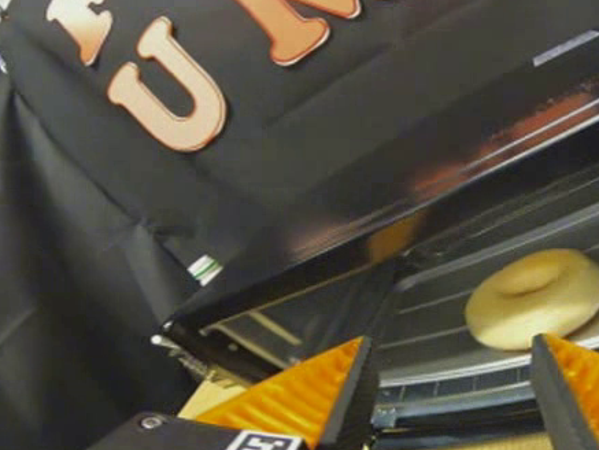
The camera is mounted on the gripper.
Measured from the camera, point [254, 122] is 29.6in away.
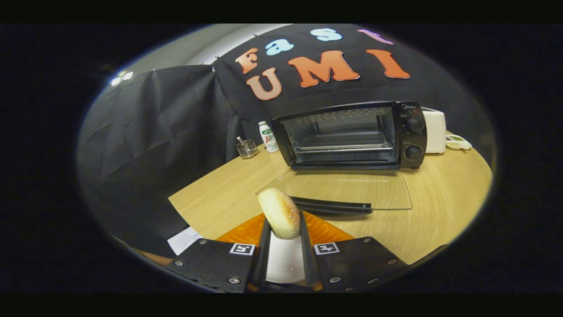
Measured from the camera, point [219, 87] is 39.7in away.
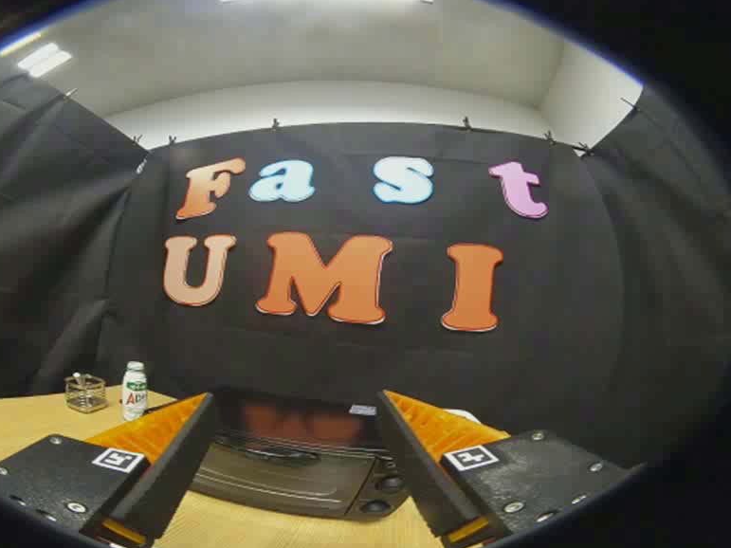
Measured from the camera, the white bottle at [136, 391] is 19.2in away.
